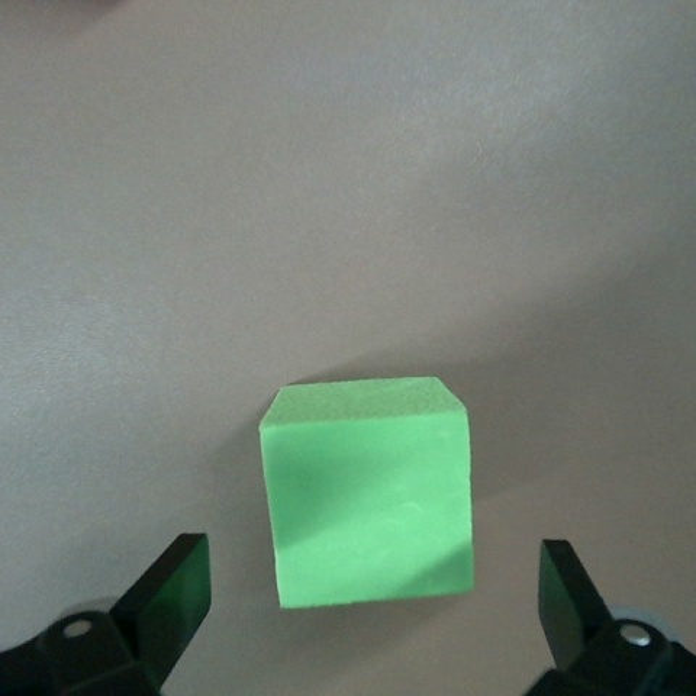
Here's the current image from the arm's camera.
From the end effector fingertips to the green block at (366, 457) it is 3.3 centimetres.
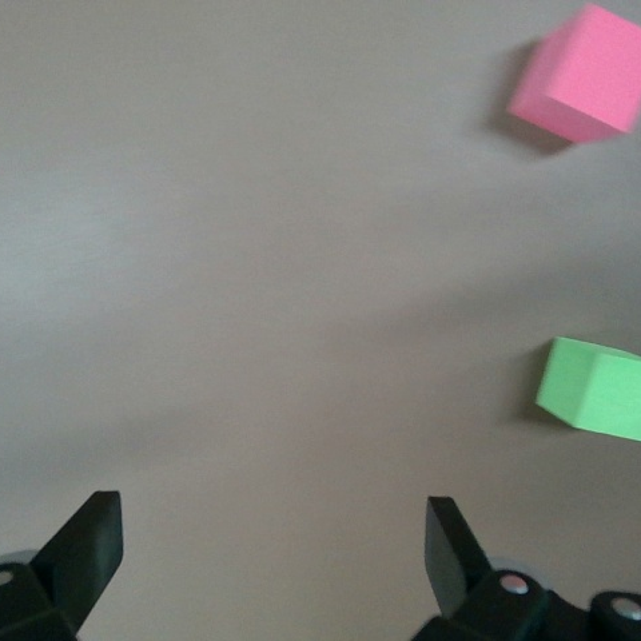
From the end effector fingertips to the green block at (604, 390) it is 30.5 centimetres.
